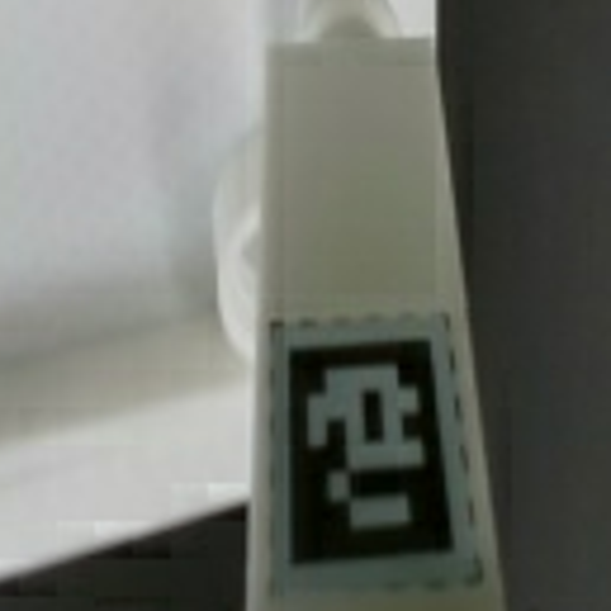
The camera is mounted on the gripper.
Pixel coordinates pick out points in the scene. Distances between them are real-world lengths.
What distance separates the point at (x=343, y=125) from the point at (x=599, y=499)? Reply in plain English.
I'd say 23.7 centimetres.
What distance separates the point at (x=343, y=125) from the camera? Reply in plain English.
Looks like 11.3 centimetres.
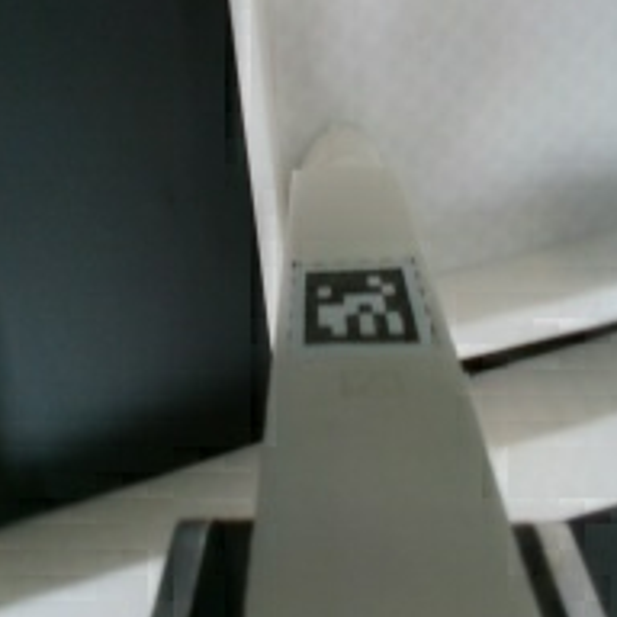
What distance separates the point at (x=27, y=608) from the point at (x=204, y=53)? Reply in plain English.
I'd say 12.1 centimetres.
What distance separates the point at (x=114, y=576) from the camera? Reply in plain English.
Looks like 17.3 centimetres.
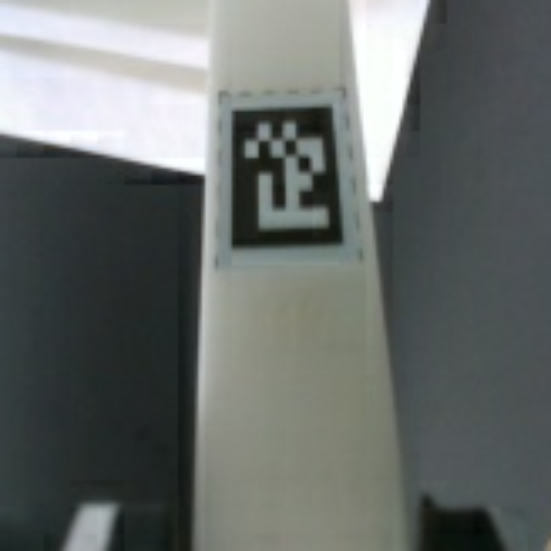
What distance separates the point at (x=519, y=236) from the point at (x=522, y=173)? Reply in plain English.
I'd say 2.2 centimetres.
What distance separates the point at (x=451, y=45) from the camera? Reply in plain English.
Looks like 19.9 centimetres.
